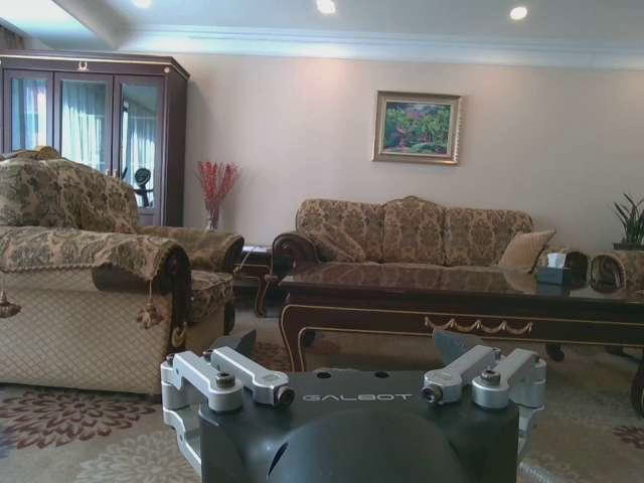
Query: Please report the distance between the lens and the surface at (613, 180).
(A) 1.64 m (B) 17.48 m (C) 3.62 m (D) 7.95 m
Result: C
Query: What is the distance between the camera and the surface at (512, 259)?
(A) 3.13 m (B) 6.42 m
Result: A
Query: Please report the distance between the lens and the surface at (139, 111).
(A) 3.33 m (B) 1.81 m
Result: A
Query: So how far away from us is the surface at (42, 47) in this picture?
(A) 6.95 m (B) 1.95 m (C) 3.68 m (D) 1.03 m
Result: C
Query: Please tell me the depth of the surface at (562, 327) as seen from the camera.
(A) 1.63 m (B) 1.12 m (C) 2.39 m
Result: A
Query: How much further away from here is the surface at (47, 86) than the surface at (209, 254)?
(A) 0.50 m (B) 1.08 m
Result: B
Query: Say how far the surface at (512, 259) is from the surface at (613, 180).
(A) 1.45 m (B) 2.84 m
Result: A
